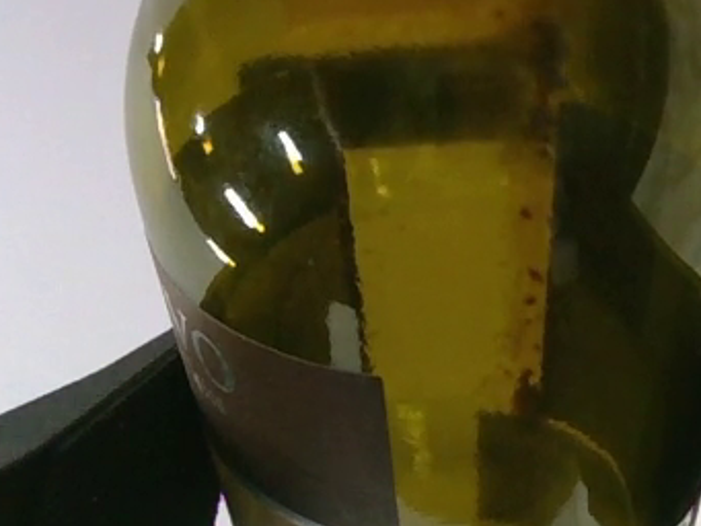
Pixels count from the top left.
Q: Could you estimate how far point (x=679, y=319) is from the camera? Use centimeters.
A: 8.4 centimeters
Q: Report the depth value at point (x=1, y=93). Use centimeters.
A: 70.3 centimeters
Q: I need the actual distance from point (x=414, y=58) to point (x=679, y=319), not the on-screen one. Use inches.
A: 1.5 inches
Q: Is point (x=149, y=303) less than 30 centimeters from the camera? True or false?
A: False
